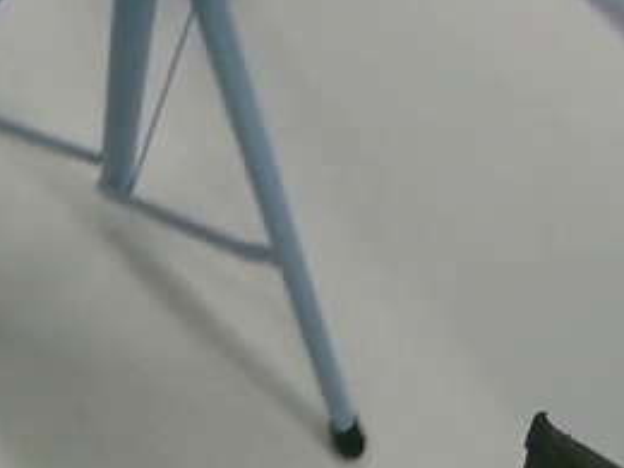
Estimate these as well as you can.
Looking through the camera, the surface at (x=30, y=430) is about 20.0 inches away.
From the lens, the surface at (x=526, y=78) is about 27.6 inches away.
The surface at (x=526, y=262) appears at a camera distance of 24.8 inches.
